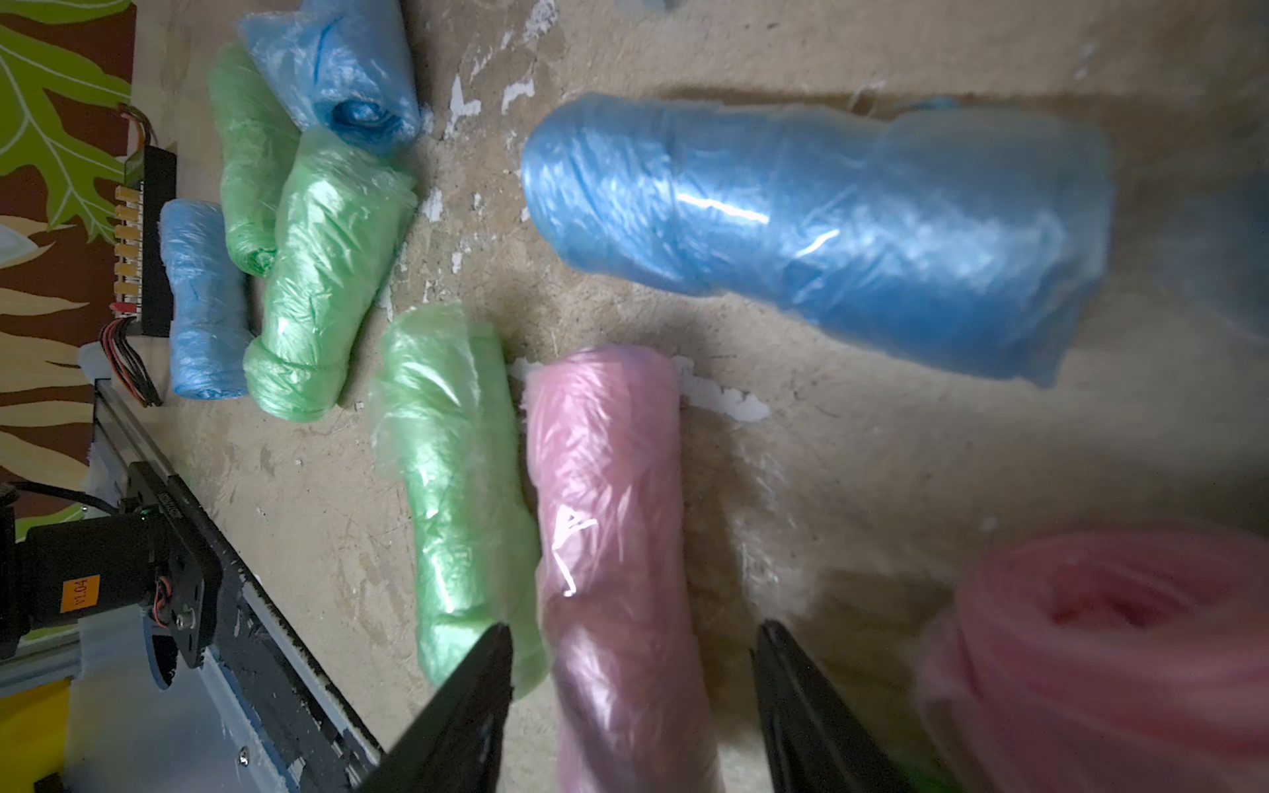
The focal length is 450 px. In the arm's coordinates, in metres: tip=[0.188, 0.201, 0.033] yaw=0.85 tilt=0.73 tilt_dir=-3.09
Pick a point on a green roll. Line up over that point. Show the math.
Green roll: pixel (452, 480)
Going straight down, the gripper lands at: (634, 649)
Offset right in the picture ≈ -0.061 m
Offset up in the picture ≈ 0.028 m
Picture right, in the arm's axes = (cos(yaw), sin(yaw)) = (cos(0.85), sin(0.85)) = (0.660, 0.751)
Picture up, in the arm's axes = (-sin(yaw), cos(yaw)) = (-0.751, 0.660)
Move = offset right × picture right + offset up × picture up = -0.061 × (0.660, 0.751) + 0.028 × (-0.751, 0.660) = (-0.061, -0.027) m
Target = tip + move = (0.188, 0.201) + (-0.061, -0.027) = (0.127, 0.174) m
Length of the move = √((-0.061)² + (-0.027)²) = 0.067 m
Lined up before the move (within 0.02 m)? 0.067 ≥ 0.02, so no
